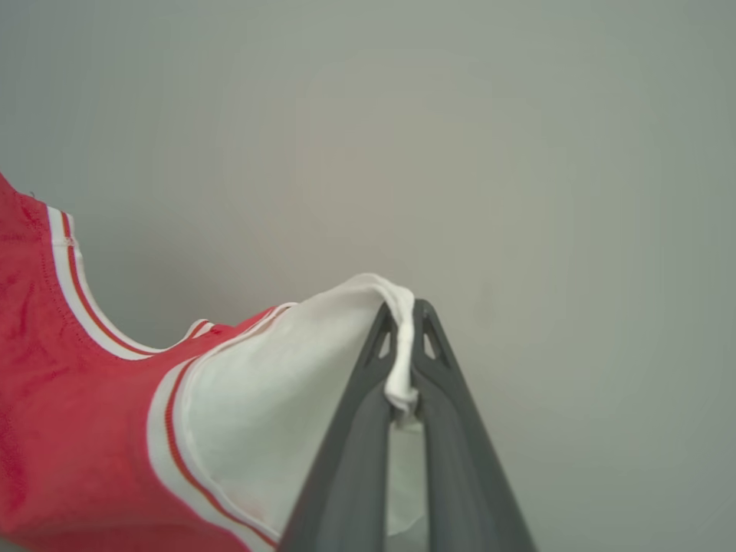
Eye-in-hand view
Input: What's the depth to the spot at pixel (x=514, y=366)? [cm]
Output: 34.3 cm
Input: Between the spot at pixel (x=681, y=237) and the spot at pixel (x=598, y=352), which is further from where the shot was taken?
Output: The spot at pixel (x=598, y=352)
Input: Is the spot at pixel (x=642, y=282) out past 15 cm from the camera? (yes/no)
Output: Yes
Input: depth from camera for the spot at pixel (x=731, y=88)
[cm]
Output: 22.3 cm
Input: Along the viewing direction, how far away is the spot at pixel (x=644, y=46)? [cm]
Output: 23.4 cm
